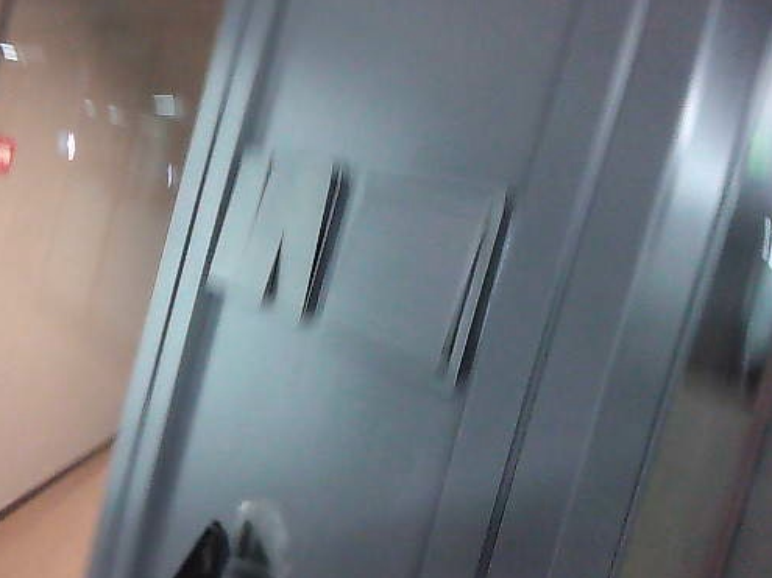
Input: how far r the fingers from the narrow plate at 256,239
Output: roughly 32.0 cm
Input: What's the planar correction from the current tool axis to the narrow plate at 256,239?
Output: 2.3 cm left; 12.3 cm down
